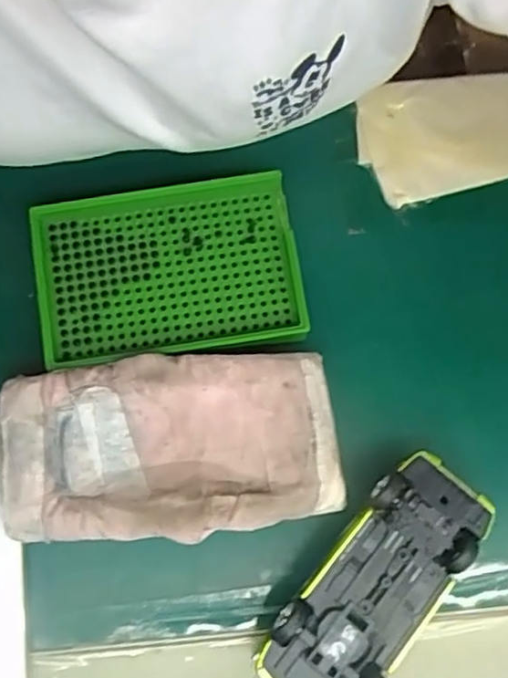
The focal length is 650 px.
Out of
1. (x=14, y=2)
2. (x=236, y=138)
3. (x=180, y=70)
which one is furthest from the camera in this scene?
(x=236, y=138)

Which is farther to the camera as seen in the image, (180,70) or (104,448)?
(104,448)

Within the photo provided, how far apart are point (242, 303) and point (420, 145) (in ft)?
0.468

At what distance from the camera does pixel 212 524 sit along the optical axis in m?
0.307

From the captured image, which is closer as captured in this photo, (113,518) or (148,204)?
(113,518)

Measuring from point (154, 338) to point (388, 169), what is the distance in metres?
0.167

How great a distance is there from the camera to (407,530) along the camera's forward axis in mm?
314

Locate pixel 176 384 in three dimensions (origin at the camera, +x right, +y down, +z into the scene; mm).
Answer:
(-39, 23, 323)

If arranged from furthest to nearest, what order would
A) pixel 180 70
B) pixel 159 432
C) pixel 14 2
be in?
pixel 159 432 → pixel 180 70 → pixel 14 2

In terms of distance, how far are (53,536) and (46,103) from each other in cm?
19.5

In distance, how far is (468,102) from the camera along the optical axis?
394 mm

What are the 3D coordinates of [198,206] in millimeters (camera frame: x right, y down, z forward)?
(-31, -73, 360)

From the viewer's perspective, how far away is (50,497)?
0.309 meters

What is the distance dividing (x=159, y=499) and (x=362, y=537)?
99mm

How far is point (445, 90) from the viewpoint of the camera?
0.396 meters

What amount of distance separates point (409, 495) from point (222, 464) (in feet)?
0.306

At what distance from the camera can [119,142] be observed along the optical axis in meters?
0.300

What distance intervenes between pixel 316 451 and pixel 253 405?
0.128 feet

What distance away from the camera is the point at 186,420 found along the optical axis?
33.6cm

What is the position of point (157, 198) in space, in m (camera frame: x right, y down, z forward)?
(-0.054, -0.078, 0.360)

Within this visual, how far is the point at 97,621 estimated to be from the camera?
0.330 m

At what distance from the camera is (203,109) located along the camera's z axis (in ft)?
0.883

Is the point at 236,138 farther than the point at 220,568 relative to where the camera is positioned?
No
